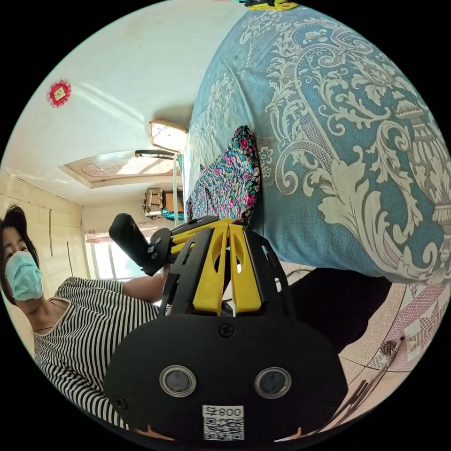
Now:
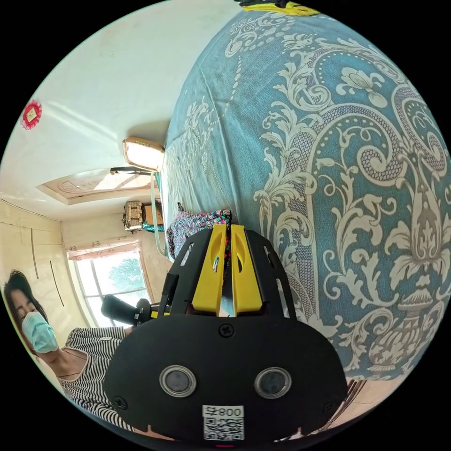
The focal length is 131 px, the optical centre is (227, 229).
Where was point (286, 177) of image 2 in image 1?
[283, 87]
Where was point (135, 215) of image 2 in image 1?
[156, 201]
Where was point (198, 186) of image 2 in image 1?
[220, 137]
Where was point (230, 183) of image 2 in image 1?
[247, 114]
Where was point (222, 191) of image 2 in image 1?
[241, 124]
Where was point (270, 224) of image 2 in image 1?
[278, 118]
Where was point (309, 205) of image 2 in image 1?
[300, 92]
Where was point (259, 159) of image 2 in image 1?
[266, 88]
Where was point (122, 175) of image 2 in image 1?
[146, 159]
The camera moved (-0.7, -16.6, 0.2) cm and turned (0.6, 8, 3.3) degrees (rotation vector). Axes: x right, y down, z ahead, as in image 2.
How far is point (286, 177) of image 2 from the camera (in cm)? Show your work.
In image 1: (283, 87)
Lens distortion: too large to triangulate
Depth by eye ≈ 13.1 cm
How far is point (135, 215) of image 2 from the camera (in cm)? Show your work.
In image 1: (156, 201)
Lens distortion: too large to triangulate
Depth by eye ≈ 202.1 cm
